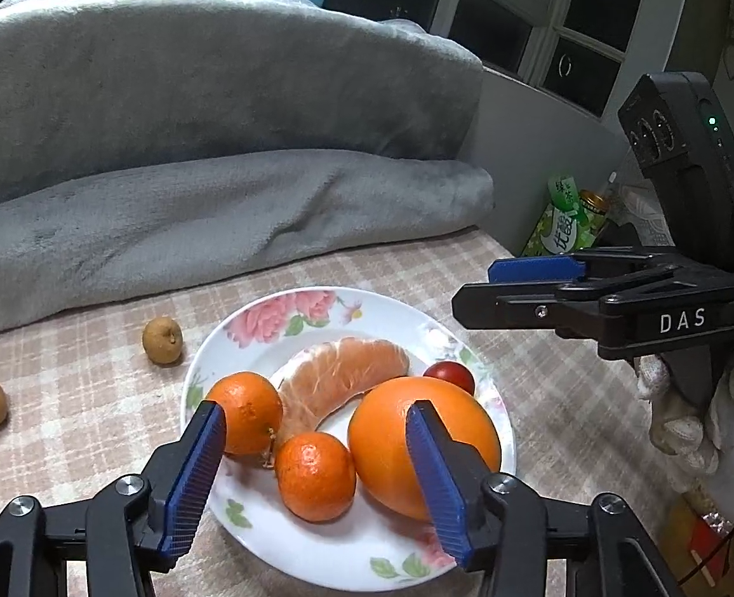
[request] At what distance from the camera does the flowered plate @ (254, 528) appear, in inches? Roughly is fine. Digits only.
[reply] 5
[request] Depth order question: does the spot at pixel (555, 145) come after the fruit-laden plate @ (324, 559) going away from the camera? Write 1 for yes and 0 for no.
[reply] 1
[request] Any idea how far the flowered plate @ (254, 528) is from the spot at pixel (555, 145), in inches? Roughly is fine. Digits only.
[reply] 27
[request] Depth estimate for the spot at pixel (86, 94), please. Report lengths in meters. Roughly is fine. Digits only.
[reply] 0.17
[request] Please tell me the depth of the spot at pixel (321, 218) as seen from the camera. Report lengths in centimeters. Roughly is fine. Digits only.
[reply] 32
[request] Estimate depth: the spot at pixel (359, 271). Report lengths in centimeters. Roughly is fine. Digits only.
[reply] 33
